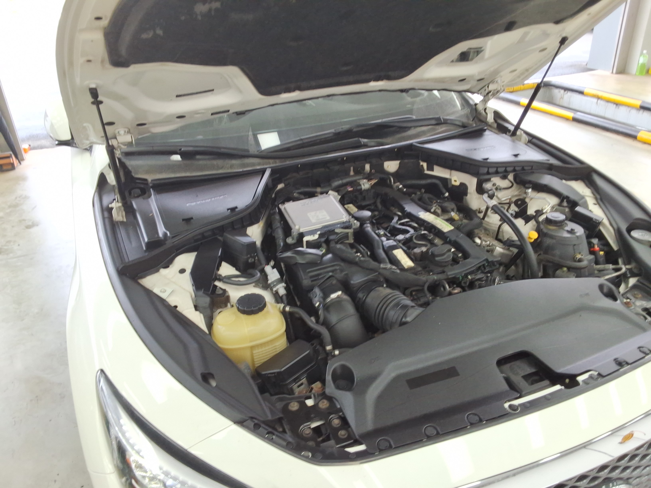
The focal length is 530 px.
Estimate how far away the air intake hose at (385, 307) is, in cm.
131.0
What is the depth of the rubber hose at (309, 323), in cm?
127.4
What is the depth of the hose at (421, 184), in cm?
179.0
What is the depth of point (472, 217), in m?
1.659
